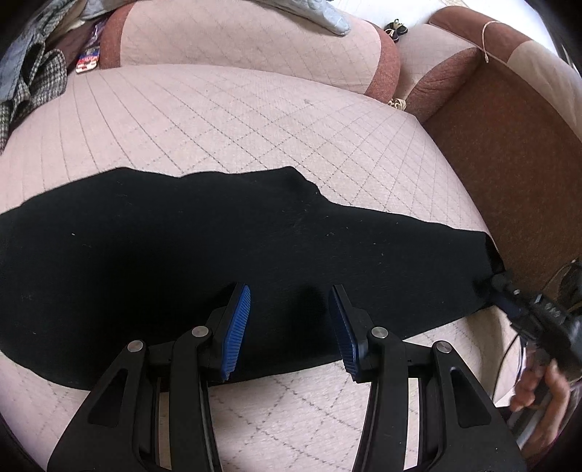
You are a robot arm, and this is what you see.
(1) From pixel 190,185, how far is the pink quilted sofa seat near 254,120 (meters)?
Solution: ~0.162 m
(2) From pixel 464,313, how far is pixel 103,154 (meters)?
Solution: ~0.402 m
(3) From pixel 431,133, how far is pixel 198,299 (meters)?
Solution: ~0.740 m
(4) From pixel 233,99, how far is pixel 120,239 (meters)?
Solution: ~0.251 m
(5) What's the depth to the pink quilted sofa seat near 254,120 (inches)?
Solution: Estimated at 9.7 in.
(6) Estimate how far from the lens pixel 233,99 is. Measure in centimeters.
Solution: It's roughly 26.1 cm from the lens.
